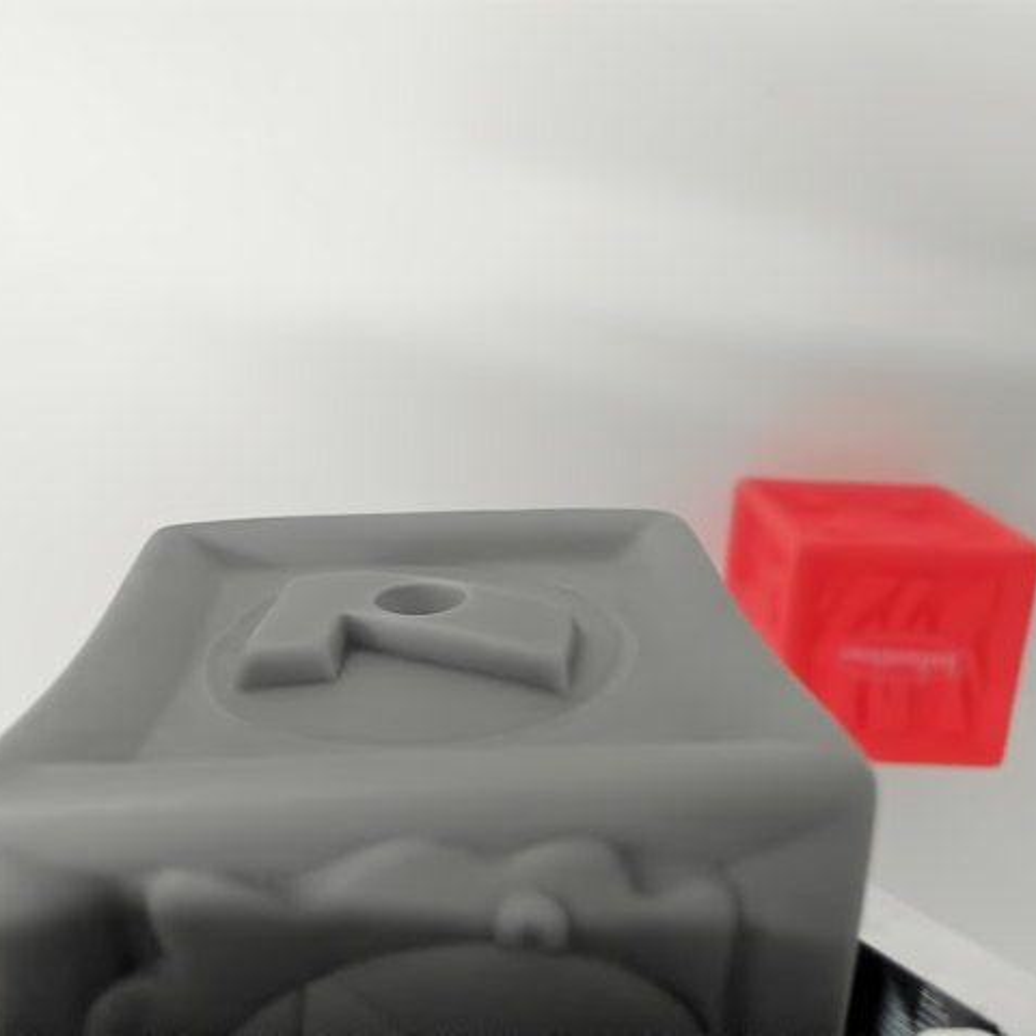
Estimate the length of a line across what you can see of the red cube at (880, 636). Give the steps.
Real size ≈ 6.9 cm
Edges: (876, 758), (887, 486)
Apparent size = √((887 − 876)² + (758 − 486)²) = 272 px
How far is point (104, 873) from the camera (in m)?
0.069
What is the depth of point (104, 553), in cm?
29.3
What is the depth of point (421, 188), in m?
0.265
